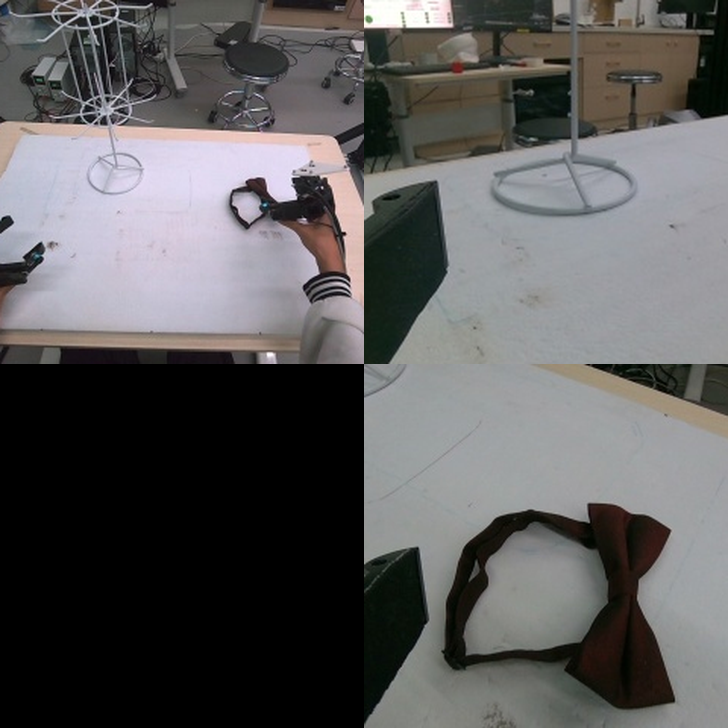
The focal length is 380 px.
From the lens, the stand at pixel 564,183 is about 0.37 m away.
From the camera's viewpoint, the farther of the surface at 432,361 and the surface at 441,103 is the surface at 441,103.
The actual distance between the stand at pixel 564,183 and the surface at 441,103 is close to 2.26 m.
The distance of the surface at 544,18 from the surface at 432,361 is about 2.05 m.
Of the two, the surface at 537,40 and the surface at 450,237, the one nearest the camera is the surface at 450,237.
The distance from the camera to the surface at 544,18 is 1.99 m.
